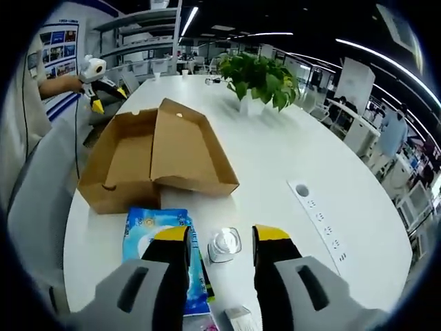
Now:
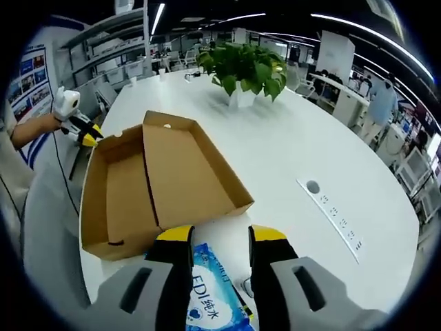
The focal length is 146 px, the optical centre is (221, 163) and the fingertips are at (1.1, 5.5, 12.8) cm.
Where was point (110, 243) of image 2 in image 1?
[103, 186]
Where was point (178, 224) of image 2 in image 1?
[166, 178]
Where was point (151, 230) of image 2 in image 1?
[142, 181]
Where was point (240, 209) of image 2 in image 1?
[224, 186]
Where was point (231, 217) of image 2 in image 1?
[218, 196]
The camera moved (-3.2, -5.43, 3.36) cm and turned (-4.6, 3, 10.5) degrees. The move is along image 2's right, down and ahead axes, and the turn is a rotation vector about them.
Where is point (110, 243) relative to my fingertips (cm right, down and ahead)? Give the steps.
Match in image 1: (103, 186)
Lens distortion: too large to triangulate
Estimated depth ~ 13.7 cm
Right of the camera ~ -15.7 cm
Down from the camera ~ 11.5 cm
Offset = (right, down, depth) - fingertips = (-15.7, 11.5, 13.7) - (1.1, 5.5, 12.8) = (-16.8, 6.0, 0.9) cm
Between the fingers? no
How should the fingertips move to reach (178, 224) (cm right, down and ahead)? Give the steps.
Match in image 1: (166, 178)
Lens distortion: too large to triangulate
Estimated depth ~ 18.1 cm
Right of the camera ~ -5.9 cm
Down from the camera ~ 8.4 cm
Offset = (right, down, depth) - fingertips = (-5.9, 8.4, 18.1) - (1.1, 5.5, 12.8) = (-7.0, 2.9, 5.3) cm
Between the fingers? no
